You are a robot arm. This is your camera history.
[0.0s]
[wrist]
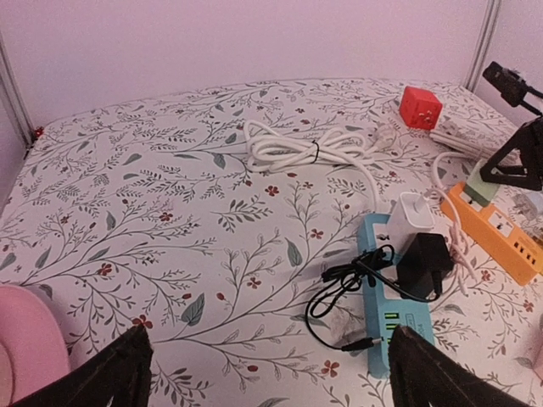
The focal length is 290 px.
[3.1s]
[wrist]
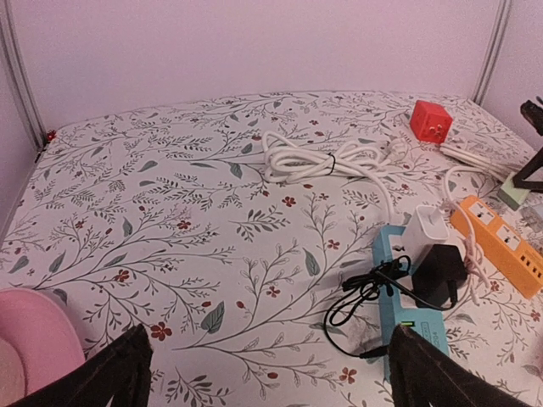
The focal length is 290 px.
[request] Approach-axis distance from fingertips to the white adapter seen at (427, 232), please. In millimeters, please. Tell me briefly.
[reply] About 129 mm.
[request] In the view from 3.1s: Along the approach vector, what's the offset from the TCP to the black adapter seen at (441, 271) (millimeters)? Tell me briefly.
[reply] The black adapter seen at (441, 271): 85 mm.
